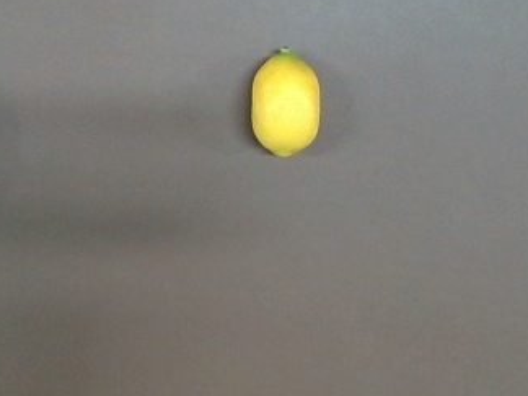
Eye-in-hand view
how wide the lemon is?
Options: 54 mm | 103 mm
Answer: 54 mm
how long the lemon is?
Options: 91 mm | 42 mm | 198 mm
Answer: 91 mm
